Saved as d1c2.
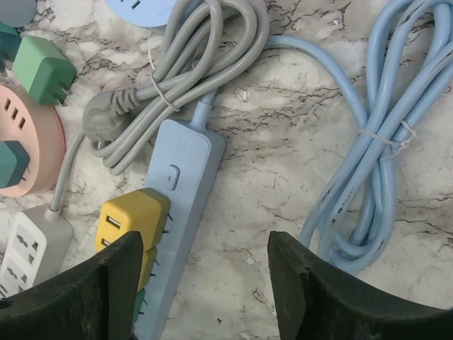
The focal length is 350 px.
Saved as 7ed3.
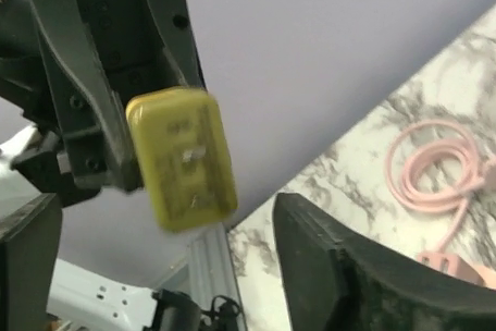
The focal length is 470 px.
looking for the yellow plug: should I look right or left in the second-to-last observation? left
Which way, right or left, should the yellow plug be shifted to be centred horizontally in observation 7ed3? right
